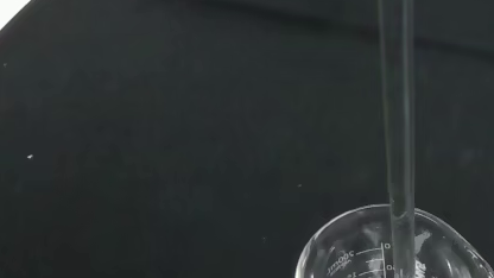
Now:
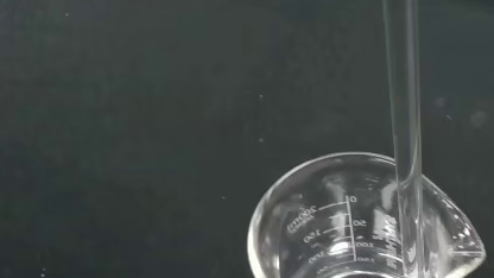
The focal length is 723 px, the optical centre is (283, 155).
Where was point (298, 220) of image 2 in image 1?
[338, 263]
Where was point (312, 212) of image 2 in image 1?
[350, 256]
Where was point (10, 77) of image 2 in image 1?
[71, 121]
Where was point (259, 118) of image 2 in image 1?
[298, 166]
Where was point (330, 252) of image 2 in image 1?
out of view
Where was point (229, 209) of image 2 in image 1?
[270, 250]
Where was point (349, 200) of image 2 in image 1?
[384, 246]
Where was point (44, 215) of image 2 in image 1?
[101, 249]
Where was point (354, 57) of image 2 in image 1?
[387, 112]
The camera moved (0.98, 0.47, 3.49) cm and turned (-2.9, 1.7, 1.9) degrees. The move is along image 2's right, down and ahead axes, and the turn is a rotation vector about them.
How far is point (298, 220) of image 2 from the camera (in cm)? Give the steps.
Match in image 1: (338, 263)
Lens distortion: small
Corrected for the turn = (338, 263) rotated by (2.9, -1.7, -1.9) degrees = (319, 224)
Shift in x = 319 - 298 = 21 px
Pixels from centre = 319 - 283 = 36 px
Depth = (focal length * move right - pixels from centre * move ahead) / shift = (723 * 0.98 - 36 * 3.49) / 21 = (708.54 - 125.64) / 21 = 582.9 / 21 = 27.8 cm
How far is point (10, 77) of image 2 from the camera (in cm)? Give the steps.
Match in image 1: (71, 121)
Lens distortion: small
Corrected for the turn = (71, 121) rotated by (2.9, -1.7, -1.9) degrees = (45, 91)
Shift in x = 45 - 10 = 35 px
Pixels from centre = 45 - 283 = -238 px
Depth = (focal length * move right - pixels from centre * move ahead) / shift = (723 * 0.98 - (-238) * 3.49) / 35 = (708.54 - (-830.62)) / 35 = 1539.16 / 35 = 44.0 cm
